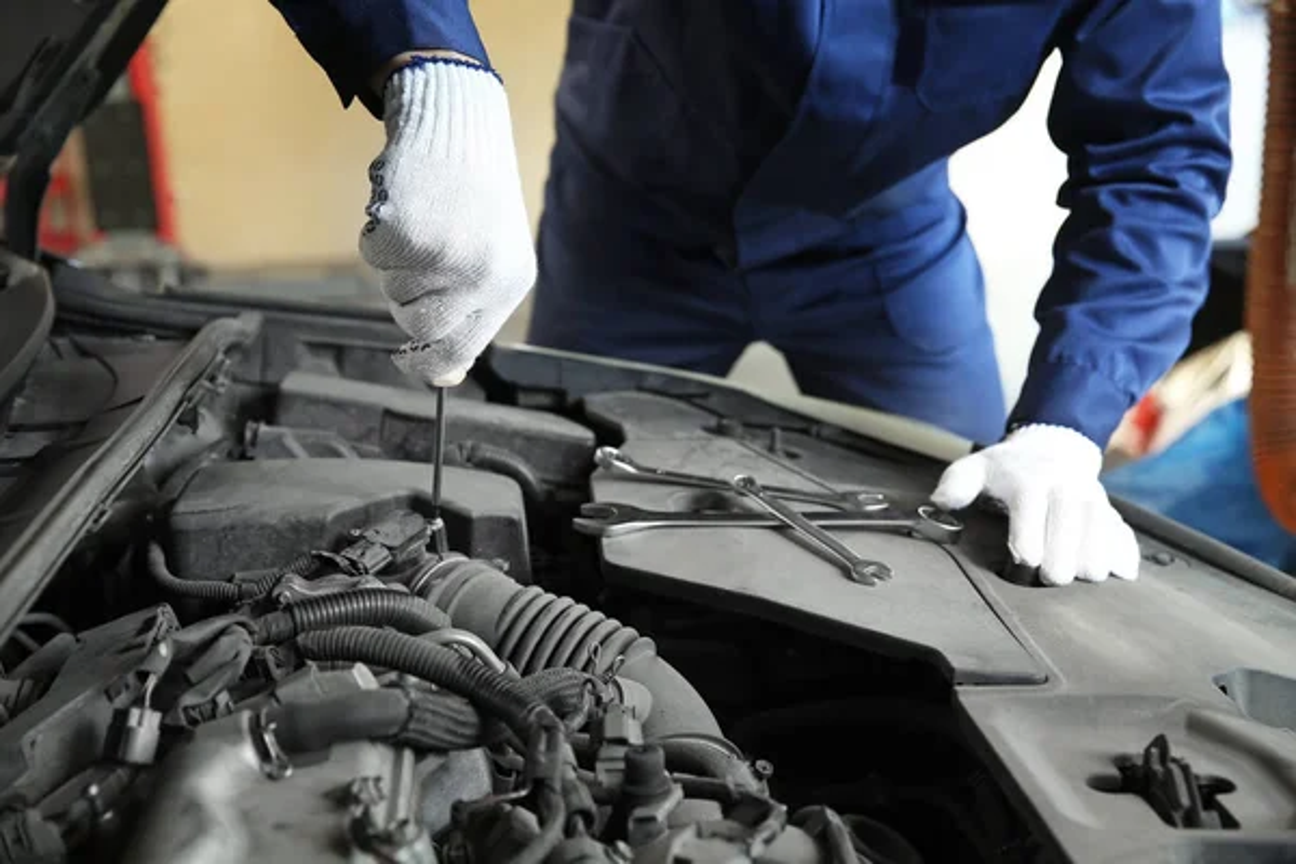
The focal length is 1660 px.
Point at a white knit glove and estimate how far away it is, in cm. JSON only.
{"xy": [448, 217], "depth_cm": 92.9}
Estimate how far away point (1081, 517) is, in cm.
102.7
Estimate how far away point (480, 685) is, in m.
0.802
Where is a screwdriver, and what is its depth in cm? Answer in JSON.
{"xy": [437, 476], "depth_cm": 100.7}
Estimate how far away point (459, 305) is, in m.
0.970
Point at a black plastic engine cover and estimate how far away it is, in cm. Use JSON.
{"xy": [329, 510], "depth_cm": 97.1}
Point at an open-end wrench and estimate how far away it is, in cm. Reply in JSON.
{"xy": [837, 519], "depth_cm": 104.2}
